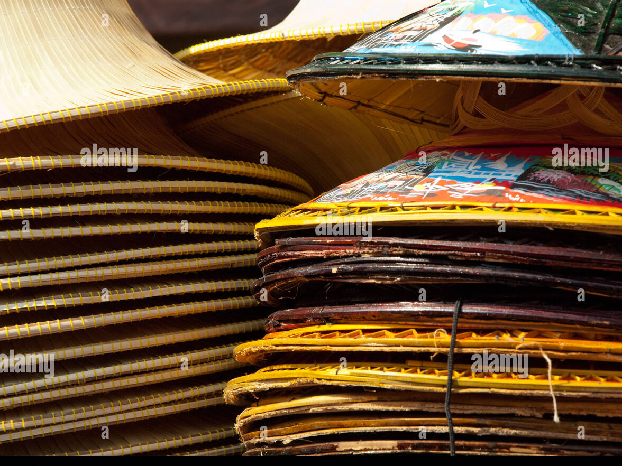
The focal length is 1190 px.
Query: Depth estimate for the thin black cord, please. Give it in inches. Round it. Digits only.
Result: 27
